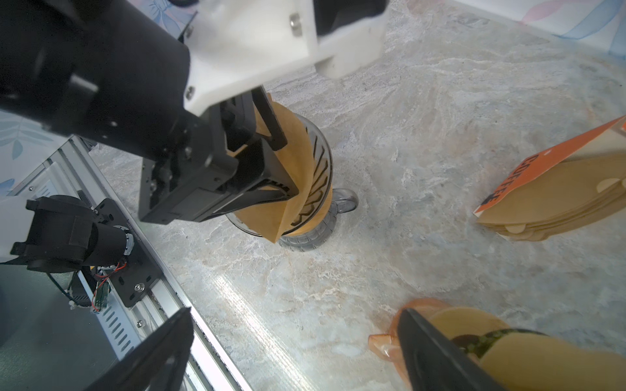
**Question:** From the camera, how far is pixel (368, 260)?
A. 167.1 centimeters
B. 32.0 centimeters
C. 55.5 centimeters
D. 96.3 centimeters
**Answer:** B

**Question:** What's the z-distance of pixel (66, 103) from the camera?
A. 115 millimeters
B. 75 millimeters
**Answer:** B

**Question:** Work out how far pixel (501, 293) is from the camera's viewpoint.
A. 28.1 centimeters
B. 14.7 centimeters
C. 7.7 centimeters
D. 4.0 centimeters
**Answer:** A

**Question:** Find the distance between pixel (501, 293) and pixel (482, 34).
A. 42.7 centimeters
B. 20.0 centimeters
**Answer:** A

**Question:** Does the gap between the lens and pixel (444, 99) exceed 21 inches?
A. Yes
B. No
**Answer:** B

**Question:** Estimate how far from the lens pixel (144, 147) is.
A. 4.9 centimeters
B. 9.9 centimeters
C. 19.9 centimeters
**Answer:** B

